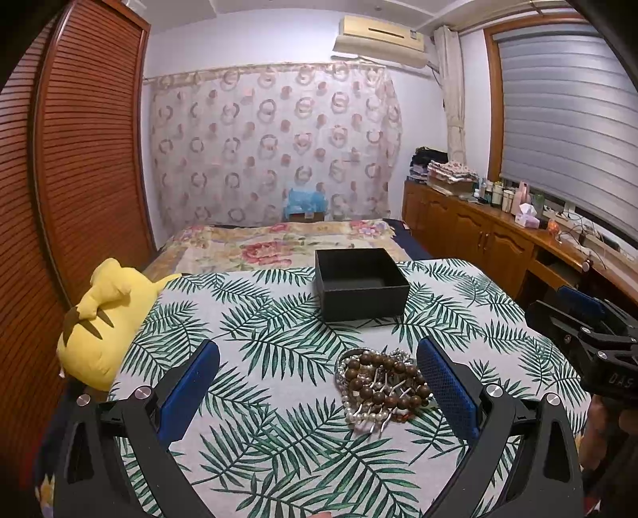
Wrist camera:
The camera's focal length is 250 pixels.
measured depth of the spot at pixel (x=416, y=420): 0.21m
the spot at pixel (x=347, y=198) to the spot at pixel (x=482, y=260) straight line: 1.33m
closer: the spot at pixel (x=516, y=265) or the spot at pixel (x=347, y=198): The spot at pixel (x=516, y=265)
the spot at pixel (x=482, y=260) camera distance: 1.33m
